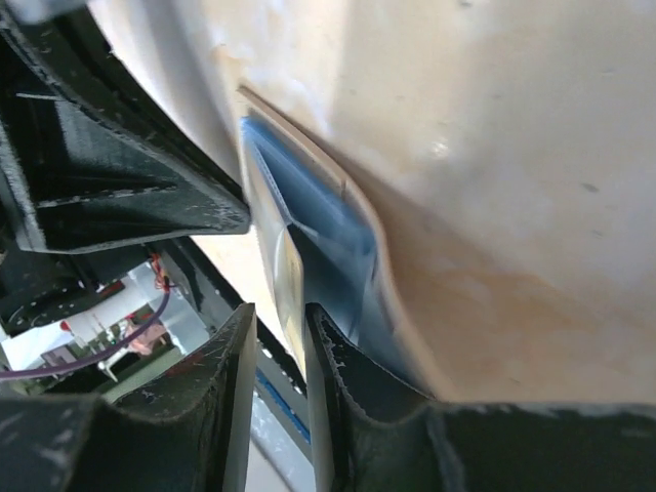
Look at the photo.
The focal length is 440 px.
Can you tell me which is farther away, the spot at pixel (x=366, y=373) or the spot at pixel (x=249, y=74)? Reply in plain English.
That's the spot at pixel (x=249, y=74).
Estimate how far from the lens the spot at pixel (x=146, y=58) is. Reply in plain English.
Maybe 200 millimetres.
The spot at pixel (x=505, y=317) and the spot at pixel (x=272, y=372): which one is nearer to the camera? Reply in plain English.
The spot at pixel (x=505, y=317), by the look of it.
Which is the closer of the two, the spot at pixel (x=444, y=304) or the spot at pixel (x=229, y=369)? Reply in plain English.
The spot at pixel (x=229, y=369), by the look of it.
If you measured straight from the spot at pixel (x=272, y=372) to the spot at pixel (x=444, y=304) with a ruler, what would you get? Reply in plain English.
About 236 millimetres.
